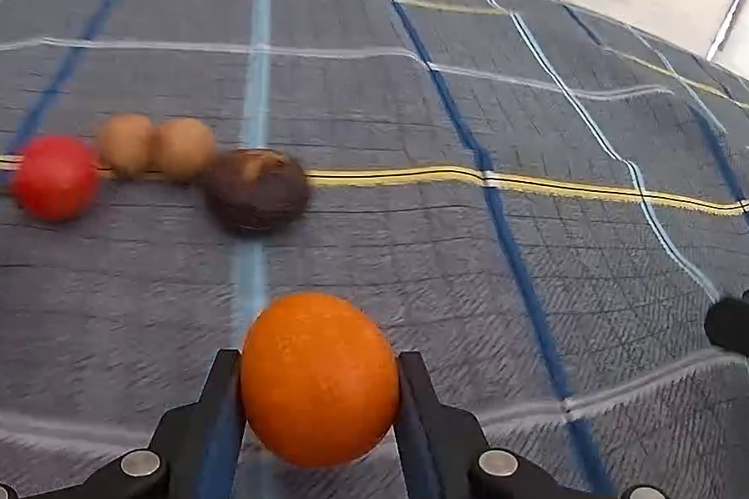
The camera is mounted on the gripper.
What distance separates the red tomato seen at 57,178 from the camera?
6.2 in or so.
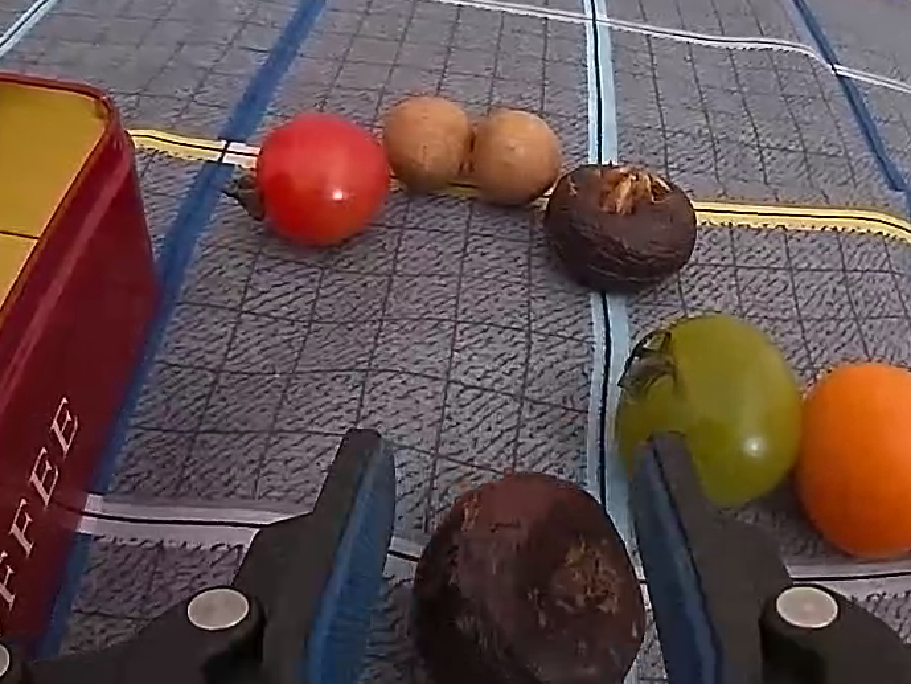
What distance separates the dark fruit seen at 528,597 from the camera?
4.1 in or so.
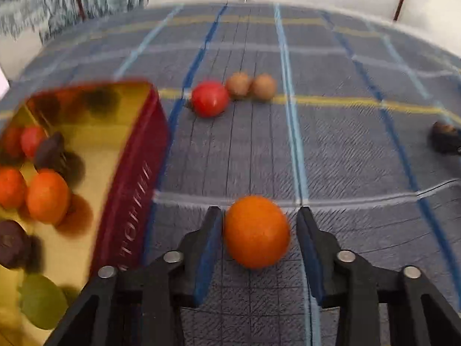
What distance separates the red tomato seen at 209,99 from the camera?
7.0 in or so.
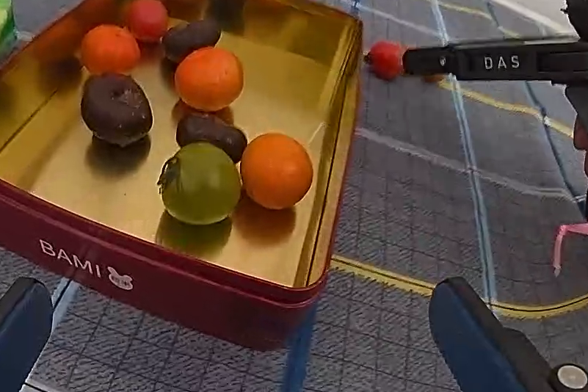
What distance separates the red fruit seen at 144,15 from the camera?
12.3 in or so.
